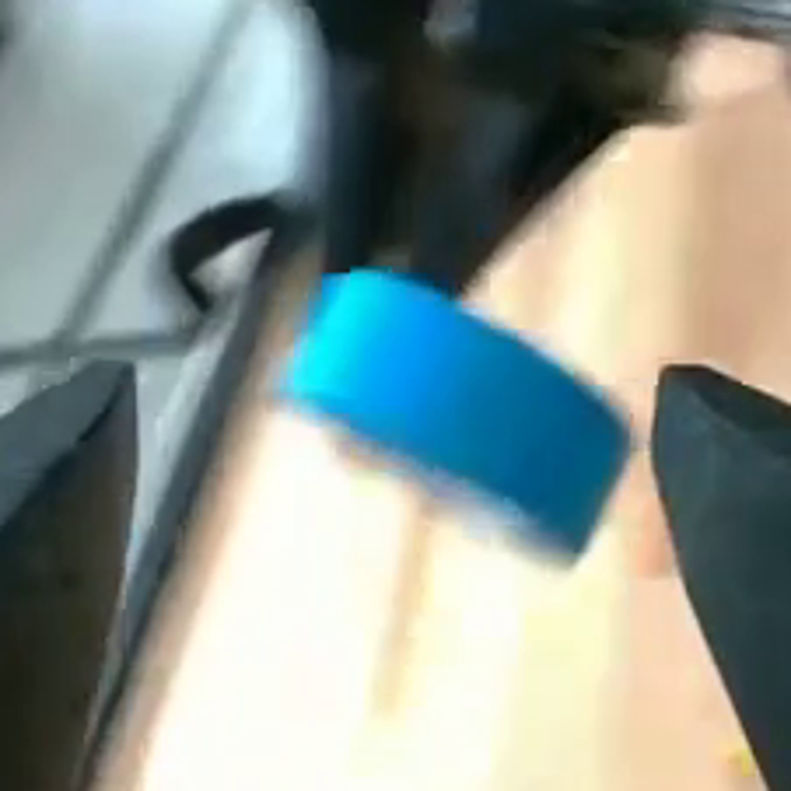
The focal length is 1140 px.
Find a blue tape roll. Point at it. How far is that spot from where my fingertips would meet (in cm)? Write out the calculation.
Where the fingertips would meet: at (407, 440), depth ≈ 11.0 cm
Blue tape roll: at (407, 369), depth ≈ 19.1 cm
Forward = object depth - fingertip depth = 19.1 - 11.0 = 8.1 cm
Right of the fingertips ≈ 0.8 cm
Down from the fingertips ≈ 0.2 cm
Distance = √(forward² + right² + down²) = √(8.1² + 0.8² + 0.2²) = 8.1 cm
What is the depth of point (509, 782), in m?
0.424
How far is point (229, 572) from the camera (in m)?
0.564
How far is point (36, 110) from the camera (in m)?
3.352
